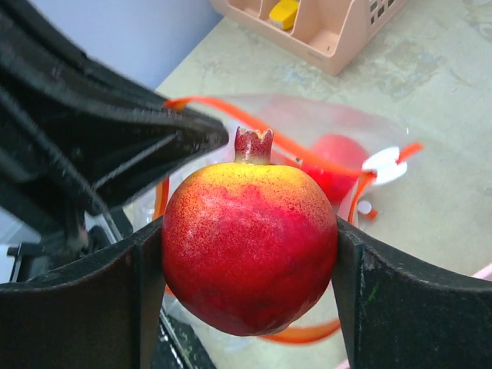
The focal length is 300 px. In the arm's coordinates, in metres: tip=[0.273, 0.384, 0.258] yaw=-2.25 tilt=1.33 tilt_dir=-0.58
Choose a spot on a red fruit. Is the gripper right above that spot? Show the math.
Red fruit: pixel (250, 232)
Spot straight below the gripper: (248, 220)
Error right in the image ≈ 0.020 m
Error up in the image ≈ -0.020 m
Image right, in the arm's axes = (cos(yaw), sin(yaw)) = (cos(-2.25), sin(-2.25)) = (-0.628, -0.778)
Image up, in the arm's axes = (-sin(yaw), cos(yaw)) = (0.778, -0.628)
Move = error right × image right + error up × image up = 0.020 × (-0.628, -0.778) + (-0.020) × (0.778, -0.628) = (-0.028, -0.003) m
New position = tip + move = (0.273, 0.384) + (-0.028, -0.003) = (0.245, 0.381) m
Length of the move = √((-0.028)² + (-0.003)²) = 0.028 m
Lined up (within 0.02 m)? 0.028 ≥ 0.02, so no
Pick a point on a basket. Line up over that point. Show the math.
Basket: pixel (332, 30)
Spot straight below the gripper: (248, 220)
Error right in the image ≈ 0.047 m
Error up in the image ≈ 0.362 m
Image right, in the arm's axes = (cos(yaw), sin(yaw)) = (cos(-2.25), sin(-2.25)) = (-0.628, -0.778)
Image up, in the arm's axes = (-sin(yaw), cos(yaw)) = (0.778, -0.628)
Move = error right × image right + error up × image up = 0.047 × (-0.628, -0.778) + 0.362 × (0.778, -0.628) = (0.252, -0.264) m
New position = tip + move = (0.273, 0.384) + (0.252, -0.264) = (0.525, 0.120) m
Length of the move = √(0.252² + (-0.264)²) = 0.365 m
Lined up before moving (within 0.02 m)? 0.365 ≥ 0.02, so no
